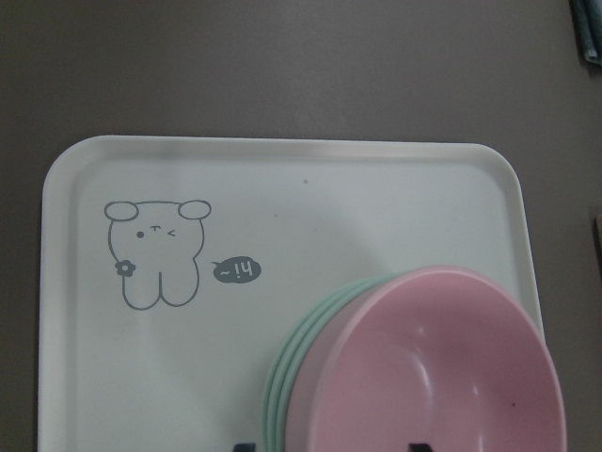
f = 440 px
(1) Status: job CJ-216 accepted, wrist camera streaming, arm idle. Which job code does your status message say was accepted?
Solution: The accepted job is CJ-216.
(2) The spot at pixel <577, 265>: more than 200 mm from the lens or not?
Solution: Yes.
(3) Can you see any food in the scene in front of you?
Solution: No, no food is visible.
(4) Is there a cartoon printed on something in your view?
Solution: Yes, there is.
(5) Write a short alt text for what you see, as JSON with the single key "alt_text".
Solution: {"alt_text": "A pink bowl stacked with pale green ones on a white tray with a cartoon animal drawing"}
